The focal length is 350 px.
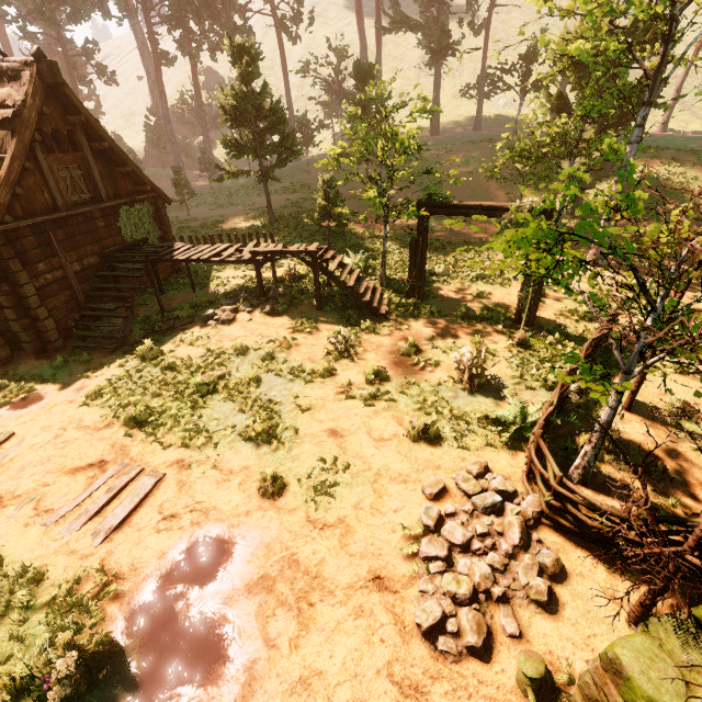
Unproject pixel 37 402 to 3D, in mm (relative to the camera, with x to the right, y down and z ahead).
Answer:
(-7897, 1286, 8852)

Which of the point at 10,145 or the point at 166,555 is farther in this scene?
the point at 10,145

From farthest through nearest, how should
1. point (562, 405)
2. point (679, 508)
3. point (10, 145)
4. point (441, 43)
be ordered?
point (441, 43) > point (10, 145) > point (562, 405) > point (679, 508)

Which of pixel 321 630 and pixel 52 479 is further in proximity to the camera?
pixel 52 479

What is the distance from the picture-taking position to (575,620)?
4.37m

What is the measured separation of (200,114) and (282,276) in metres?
33.2

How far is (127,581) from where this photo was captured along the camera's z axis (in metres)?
4.92

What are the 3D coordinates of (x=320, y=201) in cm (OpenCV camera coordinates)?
(-140, -692, 1623)

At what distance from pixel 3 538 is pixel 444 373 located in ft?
29.7

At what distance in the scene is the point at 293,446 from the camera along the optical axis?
7.02 meters

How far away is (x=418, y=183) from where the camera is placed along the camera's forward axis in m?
30.2

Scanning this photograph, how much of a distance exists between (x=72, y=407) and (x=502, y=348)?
1125cm

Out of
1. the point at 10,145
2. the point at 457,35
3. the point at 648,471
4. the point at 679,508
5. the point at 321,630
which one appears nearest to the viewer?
the point at 321,630

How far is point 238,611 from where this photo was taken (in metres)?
4.61

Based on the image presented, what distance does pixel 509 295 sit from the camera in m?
13.1

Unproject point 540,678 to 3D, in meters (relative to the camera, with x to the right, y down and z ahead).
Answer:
(2.03, 3.52, 3.77)

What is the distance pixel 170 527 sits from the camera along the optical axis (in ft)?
18.5

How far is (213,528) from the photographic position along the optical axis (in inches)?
220

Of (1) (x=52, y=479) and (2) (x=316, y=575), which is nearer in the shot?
(2) (x=316, y=575)

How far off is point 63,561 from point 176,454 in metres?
2.22

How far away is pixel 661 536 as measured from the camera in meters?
3.69

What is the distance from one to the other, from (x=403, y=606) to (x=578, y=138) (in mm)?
20138

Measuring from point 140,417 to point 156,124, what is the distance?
4464cm
